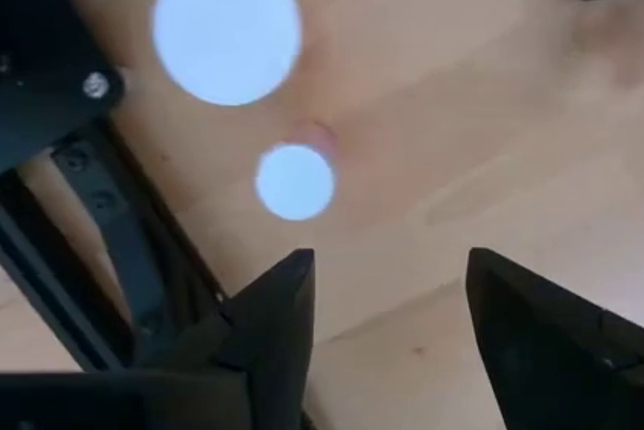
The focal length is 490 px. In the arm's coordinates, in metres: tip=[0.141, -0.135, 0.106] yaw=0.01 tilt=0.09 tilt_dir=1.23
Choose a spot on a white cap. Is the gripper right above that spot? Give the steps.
White cap: pixel (227, 14)
Going straight down, the gripper lands at: (357, 159)
Gap right in the picture ≈ -0.042 m
Gap up in the picture ≈ 0.058 m
Picture right, in the arm's axes = (cos(yaw), sin(yaw)) = (cos(0.01), sin(0.01)) = (1.000, 0.010)
Picture up, in the arm's axes = (-sin(yaw), cos(yaw)) = (-0.010, 1.000)
Move = gap right × picture right + gap up × picture up = -0.042 × (1.000, 0.010) + 0.058 × (-0.010, 1.000) = (-0.043, 0.058) m
Target = tip + move = (0.141, -0.135) + (-0.043, 0.058) = (0.098, -0.077) m
Distance to move = √((-0.043)² + 0.058²) = 0.072 m
Lined up (within 0.02 m)? 0.072 ≥ 0.02, so no
